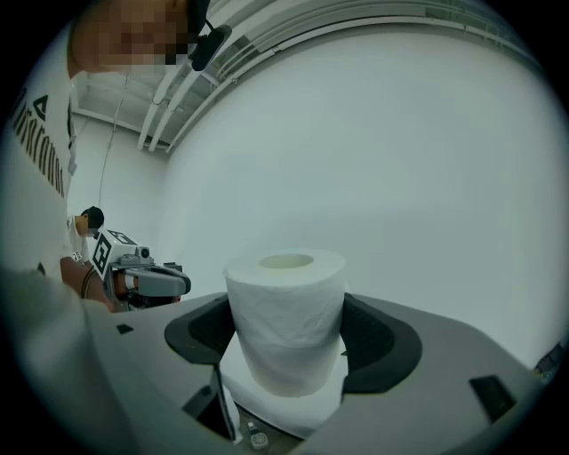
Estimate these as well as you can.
How far into the scene is the surface at (403,270), counting from the camera?
A) 0.467m
B) 0.248m
C) 0.877m
D) 0.132m
B)
How far is the surface at (333,175) to the surface at (403,270)?
A) 0.083m
B) 0.159m
C) 0.306m
D) 0.586m
C)
whether the surface at (184,282) is farther from the viewer than the surface at (380,143)
A) Yes
B) No
B)
What depth would a depth sensor at the camera report for the surface at (197,174)?
A) 3.607m
B) 0.799m
C) 7.665m
D) 1.698m
B)
Along the camera's depth axis, how much farther is the surface at (248,131) than the surface at (333,175)?
A) 0.391m
B) 0.217m
C) 0.120m
B)
Camera-to-surface at (184,231) range?
A) 1.313m
B) 0.816m
B)
Give an estimate of the distance between the surface at (197,174) and the surface at (380,143).
A) 1.017m
B) 6.601m
C) 3.539m
D) 1.898m
A)
